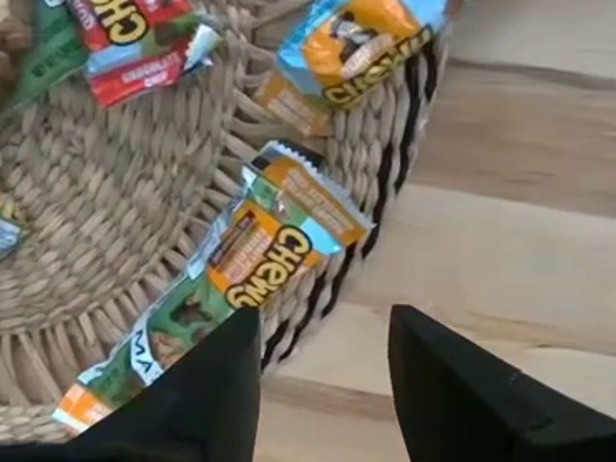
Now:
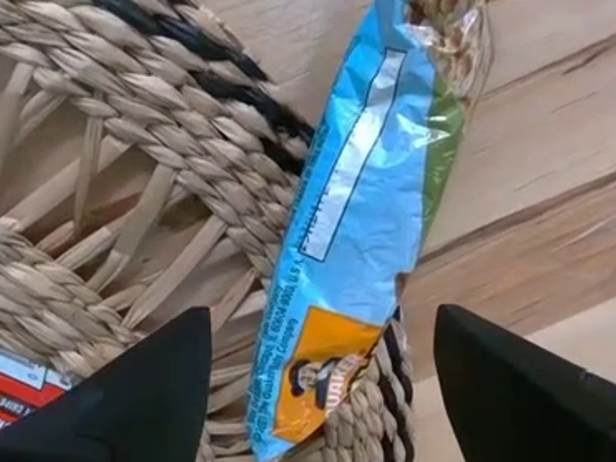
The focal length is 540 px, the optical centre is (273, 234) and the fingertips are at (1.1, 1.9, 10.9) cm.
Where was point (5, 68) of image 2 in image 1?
out of view
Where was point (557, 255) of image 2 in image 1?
[586, 138]
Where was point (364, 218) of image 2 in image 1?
out of view
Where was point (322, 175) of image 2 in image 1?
out of view
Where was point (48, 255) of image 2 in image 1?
out of view
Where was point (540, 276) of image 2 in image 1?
[561, 150]
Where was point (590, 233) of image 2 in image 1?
out of view
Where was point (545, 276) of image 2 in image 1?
[565, 153]
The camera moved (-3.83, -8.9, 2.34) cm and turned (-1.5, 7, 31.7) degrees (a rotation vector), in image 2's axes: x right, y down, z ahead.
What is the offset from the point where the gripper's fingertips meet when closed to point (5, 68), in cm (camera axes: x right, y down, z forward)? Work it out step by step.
Match in image 1: out of view, so can't triangulate
Estimated depth ≈ 11.1 cm
Right of the camera = (x - centre x) * depth / focal length = (5 - 273) * 11.1 / 540 = -5.5 cm
Down from the camera = (y - centre y) * depth / focal length = (68 - 234) * 11.1 / 540 = -3.4 cm
From the fingertips = (right, down, depth) - fingertips = (-5.5, -3.4, 11.1) - (1.1, 1.9, 10.9) = (-6.6, -5.3, 0.2) cm
Would closing now pinch that exact spot? no
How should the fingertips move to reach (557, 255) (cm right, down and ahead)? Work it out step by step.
Match in image 1: (586, 138)
Lens distortion: small
Without the rotation = (586, 138) rotated by (1.5, -7, -31.7) degrees = (414, 3)
Parallax in y = 3 - 255 = -252 px
Pixels from centre = 3 - 234 = -231 px
Depth = (focal length * move down - pixels from centre * move ahead) / parallax = (540 * (-8.9) - (-231) * 2.34) / (-252) = (-4806 - (-540.54)) / (-252) = -4265.46 / (-252) = 16.9 cm
Right of the camera = (x - centre x) * depth / focal length = (557 - 273) * 16.9 / 540 = 8.9 cm
Down from the camera = (y - centre y) * depth / focal length = (255 - 234) * 16.9 / 540 = 0.7 cm
From the fingertips = (right, down, depth) - fingertips = (8.9, 0.7, 16.9) - (1.1, 1.9, 10.9) = (7.8, -1.2, 6.0) cm
Would closing now pinch that exact spot? no
